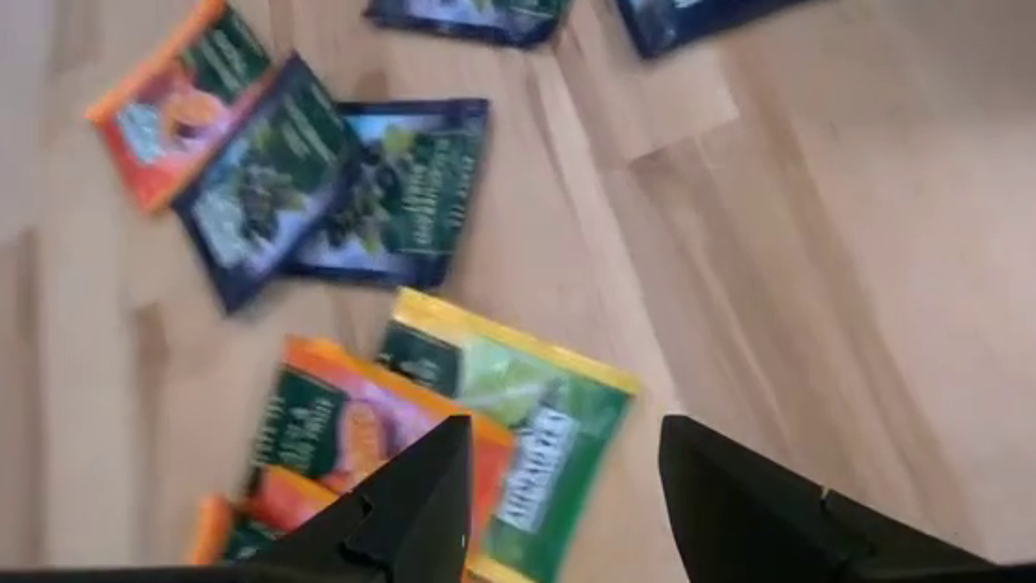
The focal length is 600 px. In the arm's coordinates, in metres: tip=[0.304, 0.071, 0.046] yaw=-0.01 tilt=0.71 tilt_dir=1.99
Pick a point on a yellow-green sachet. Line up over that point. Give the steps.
Yellow-green sachet: pixel (528, 431)
Spot straight below the gripper: (630, 457)
Error right in the image ≈ -0.025 m
Error up in the image ≈ 0.007 m
Image right, in the arm's axes = (cos(yaw), sin(yaw)) = (cos(-0.01), sin(-0.01)) = (1.000, -0.010)
Image up, in the arm's axes = (-sin(yaw), cos(yaw)) = (0.010, 1.000)
Move = error right · image right + error up · image up = -0.025 · (1.000, -0.010) + 0.007 · (0.010, 1.000) = (-0.025, 0.007) m
New position = tip + move = (0.304, 0.071) + (-0.025, 0.007) = (0.279, 0.078) m
Distance to move = √((-0.025)² + 0.007²) = 0.026 m
Already lined up (within 0.02 m)? 0.026 ≥ 0.02, so no
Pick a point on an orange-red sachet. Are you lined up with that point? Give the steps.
Orange-red sachet: pixel (346, 437)
Spot straight below the gripper: (630, 457)
Error right in the image ≈ -0.078 m
Error up in the image ≈ 0.006 m
Image right, in the arm's axes = (cos(yaw), sin(yaw)) = (cos(-0.01), sin(-0.01)) = (1.000, -0.010)
Image up, in the arm's axes = (-sin(yaw), cos(yaw)) = (0.010, 1.000)
Move = error right · image right + error up · image up = -0.078 · (1.000, -0.010) + 0.006 · (0.010, 1.000) = (-0.078, 0.007) m
New position = tip + move = (0.304, 0.071) + (-0.078, 0.007) = (0.226, 0.078) m
Distance to move = √((-0.078)² + 0.007²) = 0.078 m
Lined up (within 0.02 m)? 0.078 ≥ 0.02, so no
